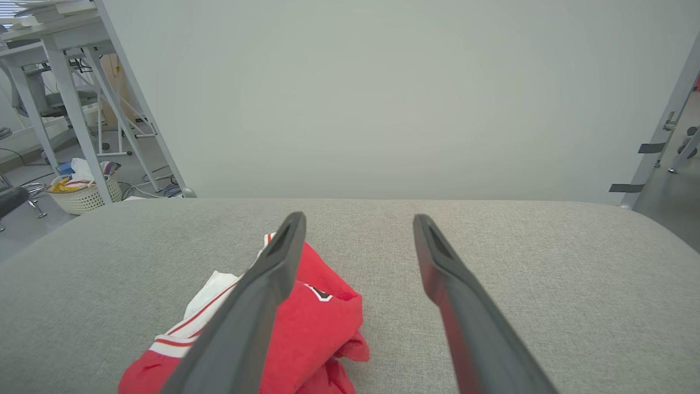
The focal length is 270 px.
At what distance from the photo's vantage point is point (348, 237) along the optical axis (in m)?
0.377

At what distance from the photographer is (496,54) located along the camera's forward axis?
48.5 centimetres

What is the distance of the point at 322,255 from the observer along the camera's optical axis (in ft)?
1.145

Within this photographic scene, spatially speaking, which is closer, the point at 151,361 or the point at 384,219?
the point at 151,361

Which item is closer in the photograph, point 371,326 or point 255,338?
point 255,338

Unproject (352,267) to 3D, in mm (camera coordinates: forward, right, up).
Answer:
(326, 3, -85)

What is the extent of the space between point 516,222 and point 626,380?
215mm

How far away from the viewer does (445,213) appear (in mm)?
420

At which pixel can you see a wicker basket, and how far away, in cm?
(83, 192), 121.7 cm

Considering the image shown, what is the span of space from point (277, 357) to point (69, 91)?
1.338 meters

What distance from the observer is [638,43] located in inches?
16.81

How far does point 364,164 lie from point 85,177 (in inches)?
59.38

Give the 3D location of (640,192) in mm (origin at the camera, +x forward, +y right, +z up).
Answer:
(560, 627, 10)

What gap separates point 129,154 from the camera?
2.020 meters

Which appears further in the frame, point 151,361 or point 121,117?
point 121,117

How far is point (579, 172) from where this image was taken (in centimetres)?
56.6

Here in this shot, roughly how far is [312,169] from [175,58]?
1.360 feet

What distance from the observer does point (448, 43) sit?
492 millimetres

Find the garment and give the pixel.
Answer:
(311, 329)
